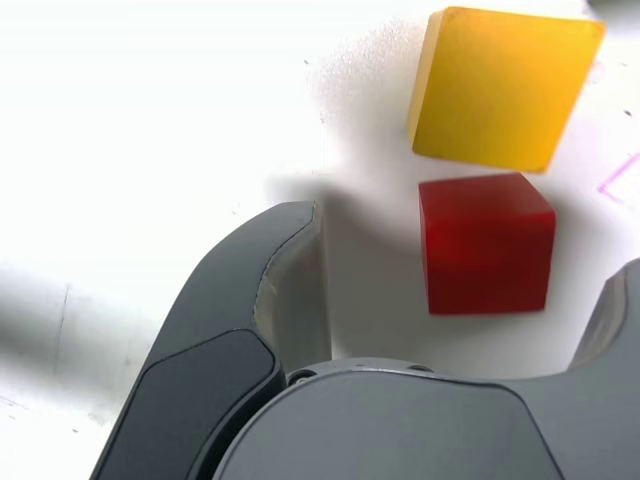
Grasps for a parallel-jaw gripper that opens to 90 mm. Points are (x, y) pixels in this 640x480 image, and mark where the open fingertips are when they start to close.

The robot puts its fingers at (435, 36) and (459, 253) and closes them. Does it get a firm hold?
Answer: No

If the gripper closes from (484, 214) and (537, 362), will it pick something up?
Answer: No

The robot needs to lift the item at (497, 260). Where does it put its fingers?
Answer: [[386, 220], [563, 210]]

